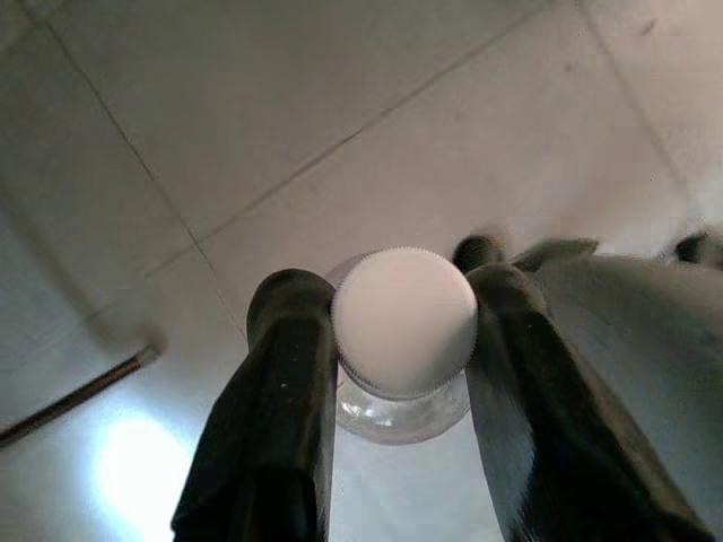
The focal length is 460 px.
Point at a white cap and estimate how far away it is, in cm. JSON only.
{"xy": [404, 305], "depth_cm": 8.4}
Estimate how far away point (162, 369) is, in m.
0.75
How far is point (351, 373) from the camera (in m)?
0.08
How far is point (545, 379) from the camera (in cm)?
6.2
